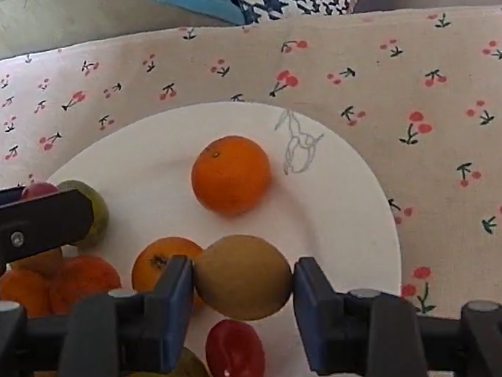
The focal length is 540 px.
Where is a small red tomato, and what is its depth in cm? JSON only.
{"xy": [237, 364], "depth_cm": 16.7}
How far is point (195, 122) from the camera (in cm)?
27.1
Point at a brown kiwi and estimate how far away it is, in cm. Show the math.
Pixel: (240, 275)
Edges: (218, 240), (268, 316)
Size in pixels = √((268 − 218)² + (316 − 240)²) = 91 px
Physical size ≈ 2.4 cm
Distance = focal length × physical size ÷ size in pixels = 540 × 2.4 ÷ 91 = 14.2 cm
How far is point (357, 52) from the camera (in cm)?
28.0
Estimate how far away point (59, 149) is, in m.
0.324
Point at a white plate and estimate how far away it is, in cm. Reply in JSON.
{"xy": [326, 206], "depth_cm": 20.9}
